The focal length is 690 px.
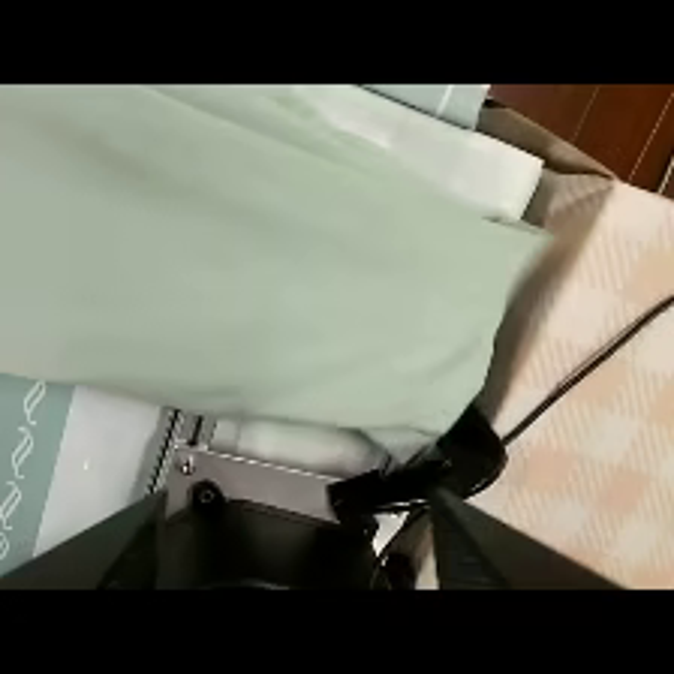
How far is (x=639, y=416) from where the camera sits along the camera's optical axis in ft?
1.607

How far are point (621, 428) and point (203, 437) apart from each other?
0.295 meters

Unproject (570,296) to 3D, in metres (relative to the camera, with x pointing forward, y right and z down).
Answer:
(0.448, 0.180, -0.051)

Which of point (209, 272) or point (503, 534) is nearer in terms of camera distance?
point (503, 534)

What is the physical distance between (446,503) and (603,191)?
0.326m

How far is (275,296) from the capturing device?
15.87 inches

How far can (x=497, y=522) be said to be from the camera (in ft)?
0.559

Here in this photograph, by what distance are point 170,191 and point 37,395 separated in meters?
0.143

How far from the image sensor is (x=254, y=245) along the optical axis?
39.4 cm

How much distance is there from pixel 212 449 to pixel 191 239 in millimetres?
134

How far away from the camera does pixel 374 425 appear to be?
438 millimetres

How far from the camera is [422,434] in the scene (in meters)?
0.452

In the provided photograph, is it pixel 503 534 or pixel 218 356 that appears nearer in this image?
pixel 503 534

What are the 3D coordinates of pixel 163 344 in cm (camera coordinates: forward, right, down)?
(39.9, -7.4, -1.8)

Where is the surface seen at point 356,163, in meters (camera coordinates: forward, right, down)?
(0.390, 0.036, -0.119)

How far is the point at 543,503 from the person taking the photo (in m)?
0.500

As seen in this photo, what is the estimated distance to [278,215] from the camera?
38.6 cm

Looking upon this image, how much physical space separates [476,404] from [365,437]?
85mm

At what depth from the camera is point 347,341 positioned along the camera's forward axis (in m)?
0.419

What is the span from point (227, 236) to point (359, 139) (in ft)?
0.302

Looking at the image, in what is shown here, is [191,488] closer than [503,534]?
No
